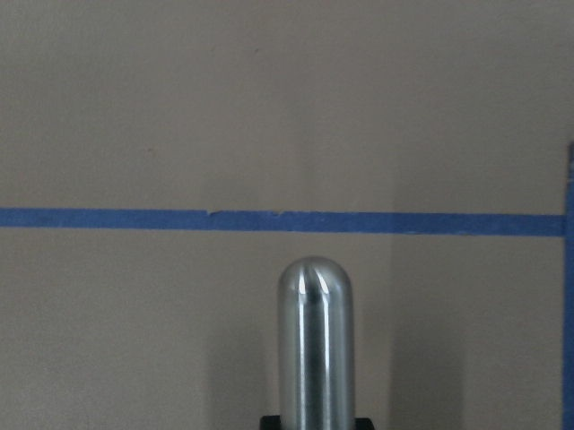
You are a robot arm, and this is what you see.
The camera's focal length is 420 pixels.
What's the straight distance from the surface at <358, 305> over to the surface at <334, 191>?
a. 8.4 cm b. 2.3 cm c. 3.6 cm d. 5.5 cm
d
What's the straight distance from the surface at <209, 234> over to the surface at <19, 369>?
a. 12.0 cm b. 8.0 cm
a
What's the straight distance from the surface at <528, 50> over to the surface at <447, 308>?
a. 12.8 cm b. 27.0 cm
a
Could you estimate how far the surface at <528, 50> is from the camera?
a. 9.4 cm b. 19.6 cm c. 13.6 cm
b
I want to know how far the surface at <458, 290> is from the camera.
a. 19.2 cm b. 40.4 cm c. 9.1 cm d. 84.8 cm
a
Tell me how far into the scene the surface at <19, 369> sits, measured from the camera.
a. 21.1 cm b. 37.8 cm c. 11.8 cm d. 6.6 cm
a
